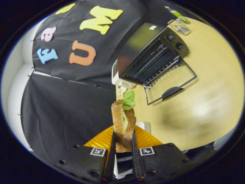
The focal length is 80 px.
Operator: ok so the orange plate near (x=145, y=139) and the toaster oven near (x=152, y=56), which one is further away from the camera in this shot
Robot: toaster oven
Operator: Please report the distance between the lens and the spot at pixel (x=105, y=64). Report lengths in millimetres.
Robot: 821
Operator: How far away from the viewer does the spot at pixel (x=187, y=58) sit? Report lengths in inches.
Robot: 11.0
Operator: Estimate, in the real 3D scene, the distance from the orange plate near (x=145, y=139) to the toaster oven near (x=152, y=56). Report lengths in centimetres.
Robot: 32.9
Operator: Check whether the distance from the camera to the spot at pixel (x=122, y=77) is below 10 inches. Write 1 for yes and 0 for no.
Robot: 0
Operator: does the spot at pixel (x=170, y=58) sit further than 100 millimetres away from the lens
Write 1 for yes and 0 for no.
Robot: 1
